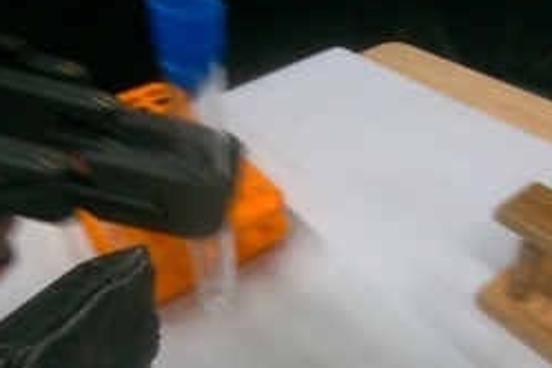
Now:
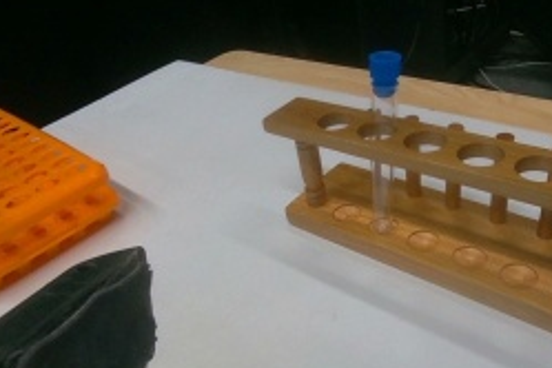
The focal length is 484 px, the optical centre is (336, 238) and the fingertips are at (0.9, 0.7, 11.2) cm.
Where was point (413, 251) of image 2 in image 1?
out of view
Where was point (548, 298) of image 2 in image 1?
out of view
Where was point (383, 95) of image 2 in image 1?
out of view
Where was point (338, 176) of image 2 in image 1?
[546, 267]
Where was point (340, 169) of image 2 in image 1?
[551, 261]
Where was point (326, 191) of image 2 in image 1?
[532, 286]
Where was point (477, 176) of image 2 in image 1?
out of view
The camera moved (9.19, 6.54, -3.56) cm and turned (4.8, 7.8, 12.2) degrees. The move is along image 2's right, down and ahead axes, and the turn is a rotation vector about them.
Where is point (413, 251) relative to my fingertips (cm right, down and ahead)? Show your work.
Same point in image 1: out of view, so can't triangulate
Depth by eye ≈ 29.4 cm
Right of the camera = (x - centre x) · depth / focal length = (413 - 336) · 29.4 / 484 = 4.7 cm
Down from the camera = (y - centre y) · depth / focal length = (251 - 238) · 29.4 / 484 = 0.8 cm
From the fingertips = (right, down, depth) - fingertips = (4.7, 0.8, 29.4) - (0.9, 0.7, 11.2) = (3.8, 0.1, 18.2) cm
Between the fingers? no
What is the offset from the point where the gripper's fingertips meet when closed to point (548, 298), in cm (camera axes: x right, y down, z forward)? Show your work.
Same point in image 1: out of view, so can't triangulate
Depth by eye ≈ 25.2 cm
Right of the camera = (x - centre x) · depth / focal length = (548 - 336) · 25.2 / 484 = 11.0 cm
Down from the camera = (y - centre y) · depth / focal length = (298 - 238) · 25.2 / 484 = 3.1 cm
From the fingertips = (right, down, depth) - fingertips = (11.0, 3.1, 25.2) - (0.9, 0.7, 11.2) = (10.1, 2.4, 14.0) cm
Between the fingers? no
